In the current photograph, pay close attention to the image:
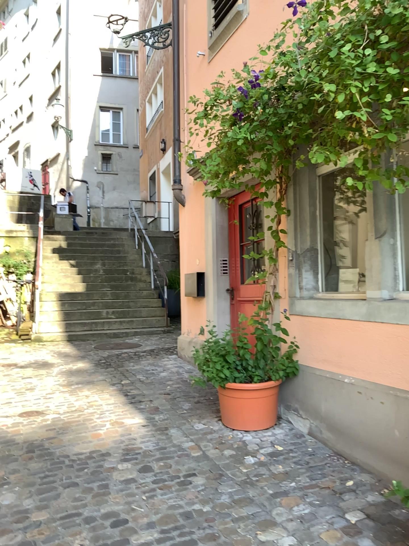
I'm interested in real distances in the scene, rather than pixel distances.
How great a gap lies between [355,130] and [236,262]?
2.62 metres

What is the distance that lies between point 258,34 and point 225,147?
144 centimetres

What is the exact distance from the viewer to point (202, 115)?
133 inches

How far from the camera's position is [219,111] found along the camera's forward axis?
131 inches

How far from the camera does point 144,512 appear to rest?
2295 mm

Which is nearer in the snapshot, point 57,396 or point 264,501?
point 264,501

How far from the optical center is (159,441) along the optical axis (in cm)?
315

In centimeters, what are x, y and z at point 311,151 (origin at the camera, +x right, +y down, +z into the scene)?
(57, -64, 244)

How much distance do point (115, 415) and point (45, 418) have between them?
1.79ft

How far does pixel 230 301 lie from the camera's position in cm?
489

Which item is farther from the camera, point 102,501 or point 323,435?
point 323,435

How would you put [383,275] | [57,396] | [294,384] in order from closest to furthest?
1. [383,275]
2. [294,384]
3. [57,396]

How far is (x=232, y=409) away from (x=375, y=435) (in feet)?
3.51

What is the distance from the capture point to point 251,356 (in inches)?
139

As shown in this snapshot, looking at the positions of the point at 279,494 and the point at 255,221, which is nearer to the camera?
the point at 279,494

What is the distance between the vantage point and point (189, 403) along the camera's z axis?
392 centimetres

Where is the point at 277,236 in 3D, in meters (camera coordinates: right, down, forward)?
(0.56, -0.27, 3.58)

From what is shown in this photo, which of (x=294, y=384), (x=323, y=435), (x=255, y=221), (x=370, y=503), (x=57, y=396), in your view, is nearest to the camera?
(x=370, y=503)

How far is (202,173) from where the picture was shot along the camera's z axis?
129 inches

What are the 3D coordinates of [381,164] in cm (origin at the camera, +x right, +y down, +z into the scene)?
(92, -56, 237)

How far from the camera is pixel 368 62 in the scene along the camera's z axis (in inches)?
80.2

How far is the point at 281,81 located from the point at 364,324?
5.39ft

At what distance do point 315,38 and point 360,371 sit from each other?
6.25ft
